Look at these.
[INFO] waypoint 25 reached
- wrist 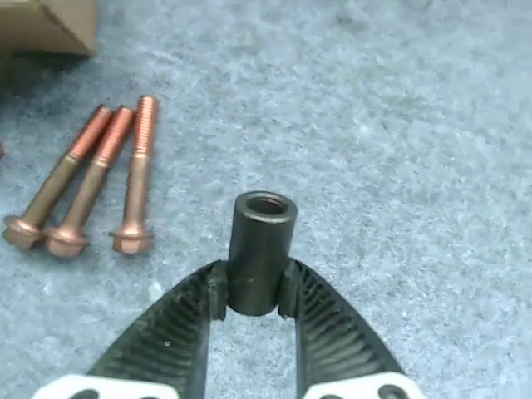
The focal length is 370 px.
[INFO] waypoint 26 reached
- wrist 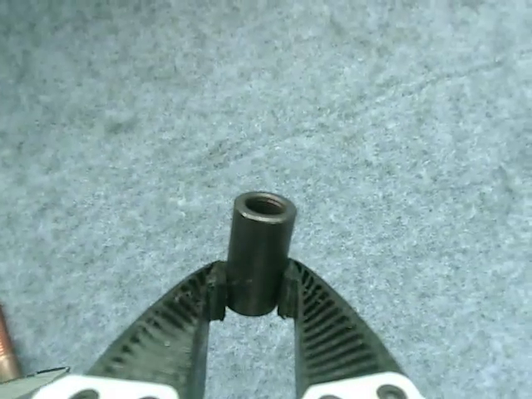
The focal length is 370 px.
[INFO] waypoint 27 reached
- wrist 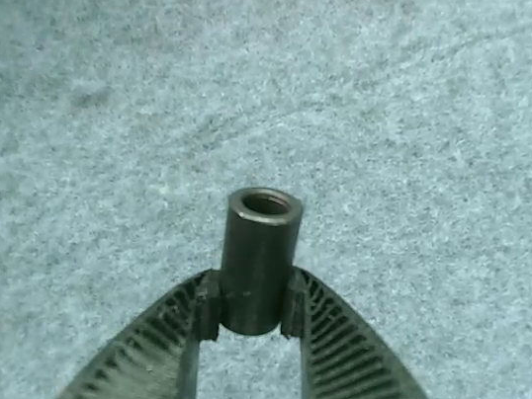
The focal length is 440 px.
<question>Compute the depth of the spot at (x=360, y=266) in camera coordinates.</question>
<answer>176 millimeters</answer>
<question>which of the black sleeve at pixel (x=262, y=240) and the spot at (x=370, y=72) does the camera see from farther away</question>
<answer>The spot at (x=370, y=72)</answer>
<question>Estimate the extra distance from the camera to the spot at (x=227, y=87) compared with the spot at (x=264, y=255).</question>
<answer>84 millimeters</answer>
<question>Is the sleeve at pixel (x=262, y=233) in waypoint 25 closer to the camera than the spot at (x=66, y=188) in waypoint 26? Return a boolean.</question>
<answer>True</answer>
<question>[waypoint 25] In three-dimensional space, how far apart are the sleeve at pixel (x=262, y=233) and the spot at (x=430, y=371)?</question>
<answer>153 millimeters</answer>
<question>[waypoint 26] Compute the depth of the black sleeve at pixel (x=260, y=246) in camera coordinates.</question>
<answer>108 millimeters</answer>
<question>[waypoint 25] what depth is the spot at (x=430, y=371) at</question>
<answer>201 millimeters</answer>
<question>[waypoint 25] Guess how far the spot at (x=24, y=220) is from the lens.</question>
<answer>172 millimeters</answer>
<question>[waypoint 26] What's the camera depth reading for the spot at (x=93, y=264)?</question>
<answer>182 millimeters</answer>
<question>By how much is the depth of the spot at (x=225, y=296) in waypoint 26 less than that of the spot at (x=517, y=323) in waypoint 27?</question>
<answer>53 millimeters</answer>
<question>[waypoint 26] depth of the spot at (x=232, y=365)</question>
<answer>173 millimeters</answer>
